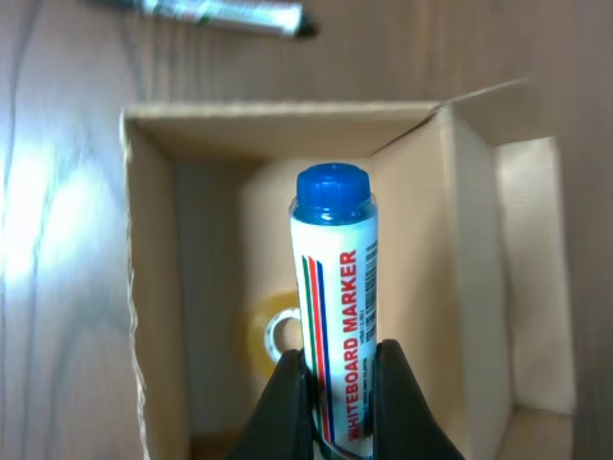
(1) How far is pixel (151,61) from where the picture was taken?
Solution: The camera is 10.3 in from pixel (151,61).
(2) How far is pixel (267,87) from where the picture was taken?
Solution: The camera is 10.7 in from pixel (267,87).
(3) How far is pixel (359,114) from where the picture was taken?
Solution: The camera is 6.9 in from pixel (359,114).
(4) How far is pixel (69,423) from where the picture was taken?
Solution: The camera is 9.9 in from pixel (69,423).
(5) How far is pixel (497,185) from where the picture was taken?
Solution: The camera is 11.6 in from pixel (497,185).
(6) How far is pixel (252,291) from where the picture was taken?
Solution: The camera is 10.5 in from pixel (252,291).
